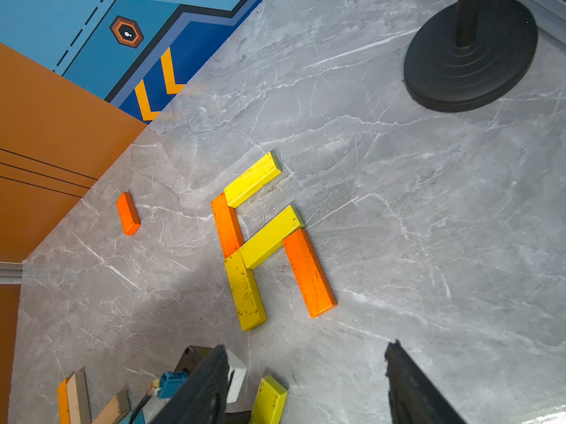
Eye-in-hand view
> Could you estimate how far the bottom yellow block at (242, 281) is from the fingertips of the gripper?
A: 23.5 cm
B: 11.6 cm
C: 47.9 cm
A
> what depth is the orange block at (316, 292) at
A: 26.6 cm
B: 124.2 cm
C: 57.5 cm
A
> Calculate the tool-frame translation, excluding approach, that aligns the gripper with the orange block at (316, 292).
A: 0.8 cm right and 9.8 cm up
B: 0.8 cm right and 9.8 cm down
B
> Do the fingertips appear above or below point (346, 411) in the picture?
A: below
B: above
B
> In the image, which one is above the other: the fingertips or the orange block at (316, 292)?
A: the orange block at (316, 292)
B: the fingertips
A
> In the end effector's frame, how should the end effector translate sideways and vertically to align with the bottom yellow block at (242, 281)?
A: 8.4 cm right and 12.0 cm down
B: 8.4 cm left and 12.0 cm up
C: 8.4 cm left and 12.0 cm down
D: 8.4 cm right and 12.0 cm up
C
